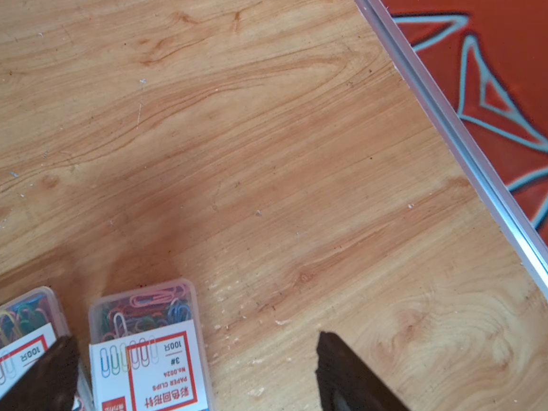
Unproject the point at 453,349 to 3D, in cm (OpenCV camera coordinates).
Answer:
(10.4, 8.0, 23.6)

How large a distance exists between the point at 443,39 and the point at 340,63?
0.14 meters

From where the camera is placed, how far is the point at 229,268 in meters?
0.19

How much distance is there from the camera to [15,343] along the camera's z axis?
12.4cm

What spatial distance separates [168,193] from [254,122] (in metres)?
0.07

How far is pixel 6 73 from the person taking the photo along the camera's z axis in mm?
159

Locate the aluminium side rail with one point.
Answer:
(444,115)

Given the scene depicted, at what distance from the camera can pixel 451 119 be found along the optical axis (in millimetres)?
353

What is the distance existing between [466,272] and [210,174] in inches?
7.11

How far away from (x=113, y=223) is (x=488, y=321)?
0.800 feet

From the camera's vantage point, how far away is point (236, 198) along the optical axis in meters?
0.20

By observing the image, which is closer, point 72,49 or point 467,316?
point 72,49

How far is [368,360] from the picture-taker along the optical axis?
213 mm

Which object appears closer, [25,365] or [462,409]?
[25,365]

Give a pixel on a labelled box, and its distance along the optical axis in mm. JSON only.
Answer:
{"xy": [152, 366], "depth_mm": 143}

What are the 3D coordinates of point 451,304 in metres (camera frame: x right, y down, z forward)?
(0.108, 0.057, 0.242)

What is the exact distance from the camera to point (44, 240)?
6.09 inches

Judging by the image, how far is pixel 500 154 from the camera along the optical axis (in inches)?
13.59

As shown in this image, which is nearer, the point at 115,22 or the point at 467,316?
the point at 115,22
